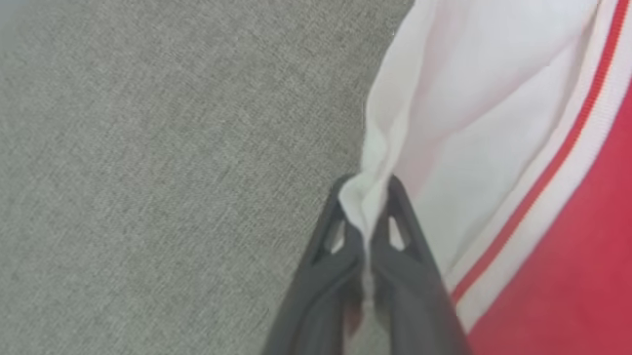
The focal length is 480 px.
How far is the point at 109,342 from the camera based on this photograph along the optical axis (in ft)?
0.702

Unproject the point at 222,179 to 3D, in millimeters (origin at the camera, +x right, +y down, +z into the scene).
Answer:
(-36, 1, 197)

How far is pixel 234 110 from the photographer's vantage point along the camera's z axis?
196 mm

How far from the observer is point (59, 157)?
0.750ft

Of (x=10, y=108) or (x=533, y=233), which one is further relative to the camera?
(x=10, y=108)

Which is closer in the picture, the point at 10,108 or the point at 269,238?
the point at 269,238

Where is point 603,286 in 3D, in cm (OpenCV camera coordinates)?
(9.6, 3.7, 15.0)

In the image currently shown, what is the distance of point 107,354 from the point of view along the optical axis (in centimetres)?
21.4

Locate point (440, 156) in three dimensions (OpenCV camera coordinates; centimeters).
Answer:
(4.5, -0.7, 16.8)

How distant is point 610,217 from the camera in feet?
0.491

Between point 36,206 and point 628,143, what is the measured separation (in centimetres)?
24.5

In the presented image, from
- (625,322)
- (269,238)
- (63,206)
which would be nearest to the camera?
(625,322)

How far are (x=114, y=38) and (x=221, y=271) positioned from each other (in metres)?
0.113

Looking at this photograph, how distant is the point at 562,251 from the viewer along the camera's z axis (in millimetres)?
154

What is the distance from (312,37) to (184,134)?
65 millimetres

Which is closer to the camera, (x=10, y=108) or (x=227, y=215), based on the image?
(x=227, y=215)

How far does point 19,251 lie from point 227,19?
0.462 ft

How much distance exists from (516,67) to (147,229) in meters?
0.158

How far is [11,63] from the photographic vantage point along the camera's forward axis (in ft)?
0.816

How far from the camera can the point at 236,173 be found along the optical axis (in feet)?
0.640

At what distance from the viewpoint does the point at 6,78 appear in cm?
24.9

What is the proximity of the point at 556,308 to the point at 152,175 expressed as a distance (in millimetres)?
164

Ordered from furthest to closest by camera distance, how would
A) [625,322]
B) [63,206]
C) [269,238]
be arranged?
[63,206]
[269,238]
[625,322]
